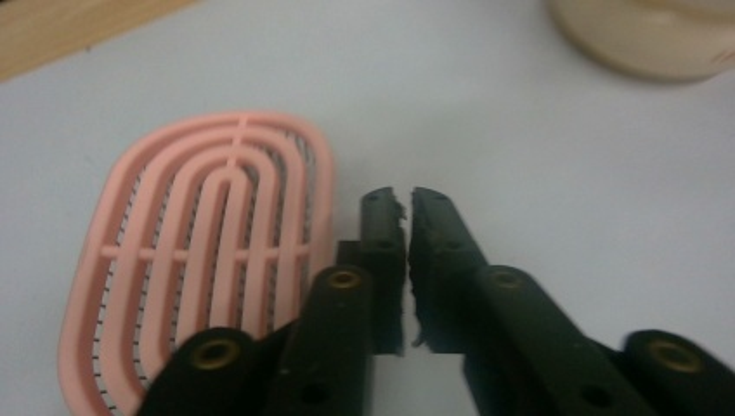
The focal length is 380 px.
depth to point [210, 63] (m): 0.19
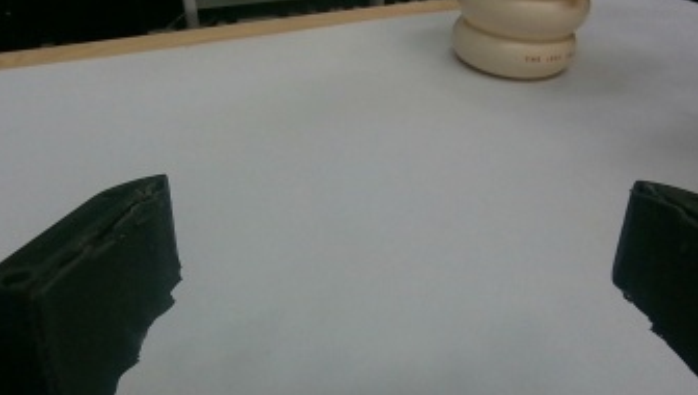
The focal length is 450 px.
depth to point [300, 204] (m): 0.24
